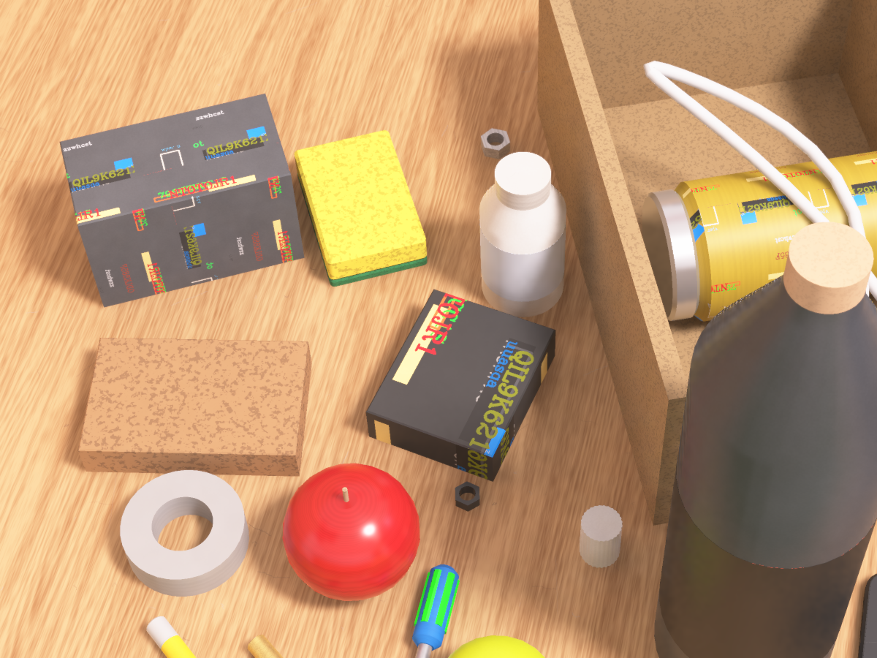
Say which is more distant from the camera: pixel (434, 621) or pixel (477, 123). Pixel (477, 123) is the farther one.
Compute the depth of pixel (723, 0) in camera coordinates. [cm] Close to 103.3 centimeters.
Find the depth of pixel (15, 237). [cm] Close to 105.3 centimeters.
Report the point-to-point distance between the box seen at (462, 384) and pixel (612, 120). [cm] I get 23.0 centimeters.
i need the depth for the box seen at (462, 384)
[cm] About 94.8 centimeters.
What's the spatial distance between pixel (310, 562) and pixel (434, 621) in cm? That's roughly 7.0 centimeters.
